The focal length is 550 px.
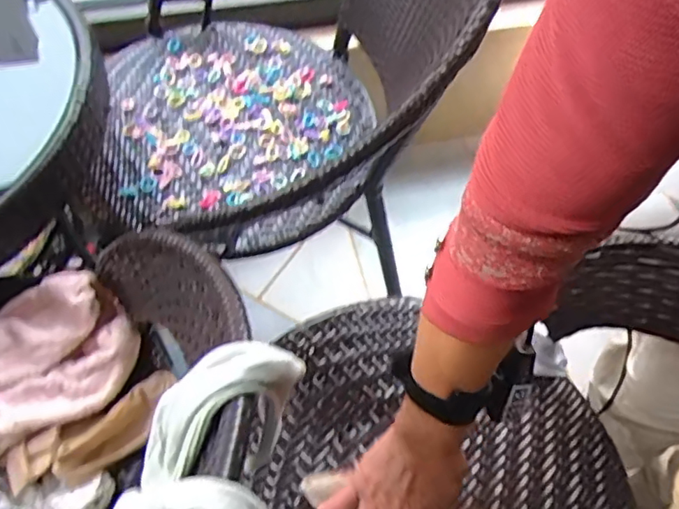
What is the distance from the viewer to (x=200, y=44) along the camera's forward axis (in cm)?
92.2

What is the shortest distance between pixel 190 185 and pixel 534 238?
1.866ft

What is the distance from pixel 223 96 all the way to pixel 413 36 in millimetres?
309

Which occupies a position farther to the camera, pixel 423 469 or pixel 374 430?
pixel 374 430

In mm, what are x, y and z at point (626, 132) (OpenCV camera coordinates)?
(122, -52, 235)

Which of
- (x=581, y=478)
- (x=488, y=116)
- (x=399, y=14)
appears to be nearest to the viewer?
(x=581, y=478)

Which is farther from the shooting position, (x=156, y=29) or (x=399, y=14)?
(x=156, y=29)

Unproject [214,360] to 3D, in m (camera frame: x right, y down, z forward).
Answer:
(-0.077, 0.065, 0.341)

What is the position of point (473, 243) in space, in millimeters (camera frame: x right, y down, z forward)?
(79, -6, 327)

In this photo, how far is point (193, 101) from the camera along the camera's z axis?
855 mm

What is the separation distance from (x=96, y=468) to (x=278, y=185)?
16.32 inches

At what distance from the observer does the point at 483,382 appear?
0.409m

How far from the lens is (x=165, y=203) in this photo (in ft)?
2.447

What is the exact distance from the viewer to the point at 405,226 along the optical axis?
48.68 inches

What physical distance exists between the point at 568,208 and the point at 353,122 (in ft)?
1.957

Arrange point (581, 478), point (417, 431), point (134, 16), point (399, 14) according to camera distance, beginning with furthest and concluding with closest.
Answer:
point (134, 16) > point (399, 14) > point (581, 478) > point (417, 431)

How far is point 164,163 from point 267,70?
24.6cm

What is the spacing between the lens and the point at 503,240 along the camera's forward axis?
312 millimetres

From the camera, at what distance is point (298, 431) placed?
0.598 meters

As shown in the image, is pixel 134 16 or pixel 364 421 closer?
pixel 364 421

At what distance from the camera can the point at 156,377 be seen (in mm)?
599

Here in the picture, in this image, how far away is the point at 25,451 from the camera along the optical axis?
554 millimetres

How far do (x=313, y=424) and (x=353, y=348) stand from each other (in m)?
0.096
